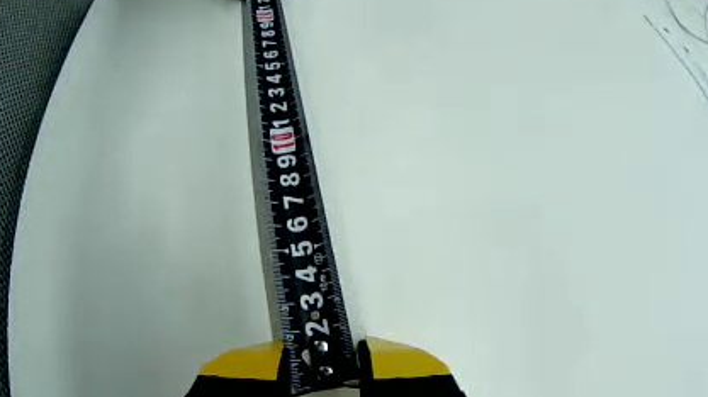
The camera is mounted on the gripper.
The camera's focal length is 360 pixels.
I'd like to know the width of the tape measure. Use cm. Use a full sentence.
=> The width across the tape measure works out to 2.6 centimetres.
